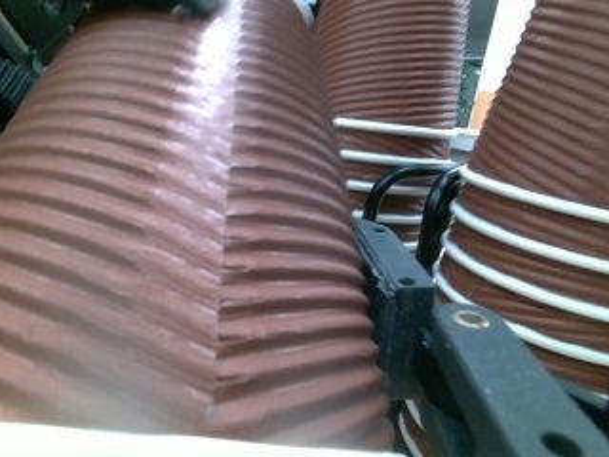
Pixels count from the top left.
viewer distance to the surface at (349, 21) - 0.193 m
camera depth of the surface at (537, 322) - 0.139 m
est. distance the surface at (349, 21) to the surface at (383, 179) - 0.076 m
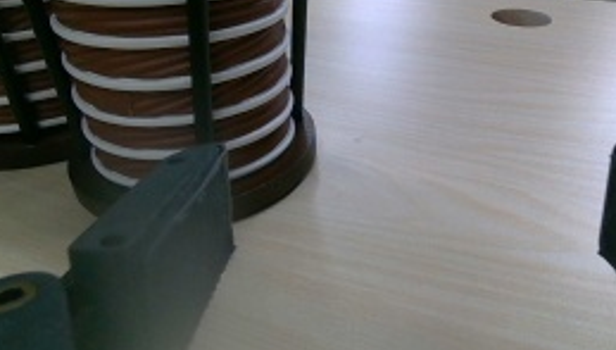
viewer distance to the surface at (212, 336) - 0.167 m
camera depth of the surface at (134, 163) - 0.204 m
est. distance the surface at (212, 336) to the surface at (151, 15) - 0.104 m
